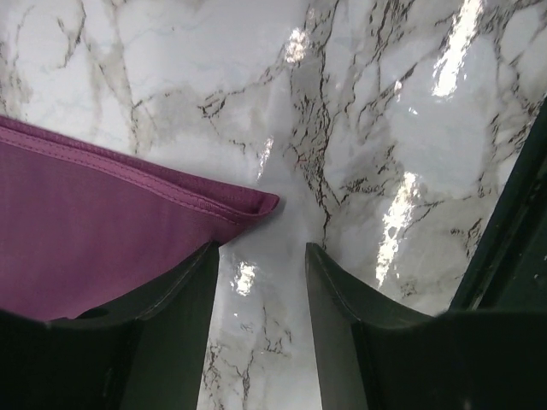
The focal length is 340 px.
farthest of the spot at (237, 336) and the spot at (88, 40): the spot at (237, 336)
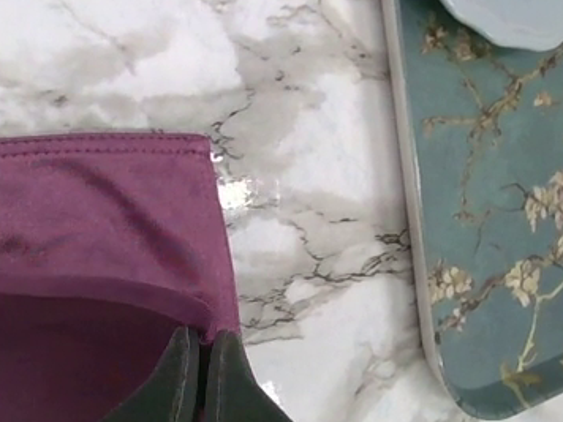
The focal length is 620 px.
farthest of the spot at (457, 128) and the spot at (223, 225): the spot at (457, 128)
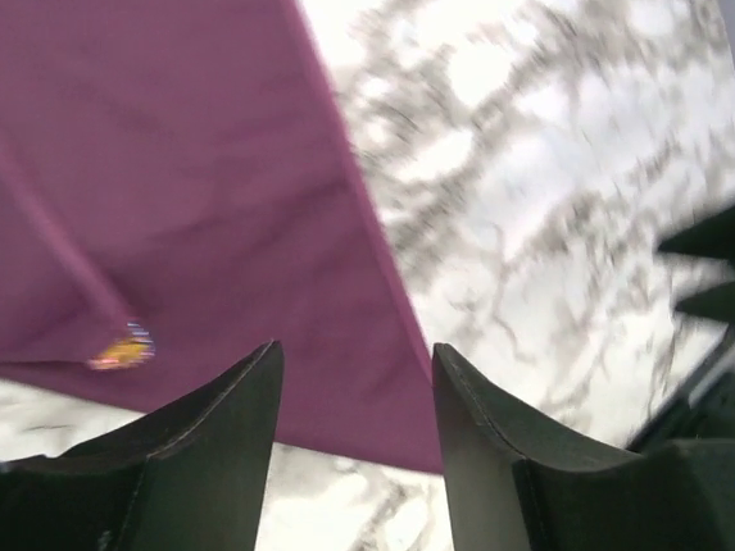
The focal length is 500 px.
farthest of the spot at (59, 132) and the spot at (409, 174): the spot at (409, 174)
